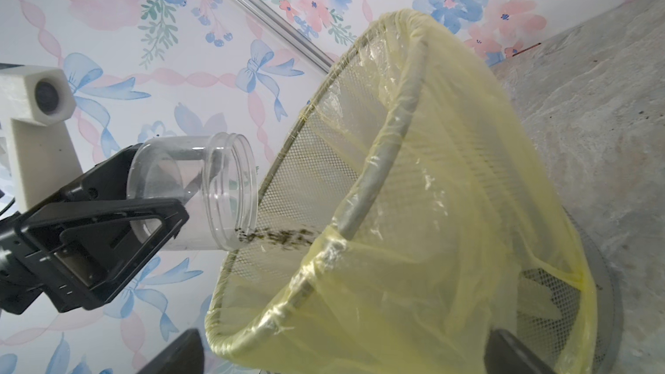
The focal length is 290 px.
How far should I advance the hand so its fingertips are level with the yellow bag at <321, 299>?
Roughly 2.4cm
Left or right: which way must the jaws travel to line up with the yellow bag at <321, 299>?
Left
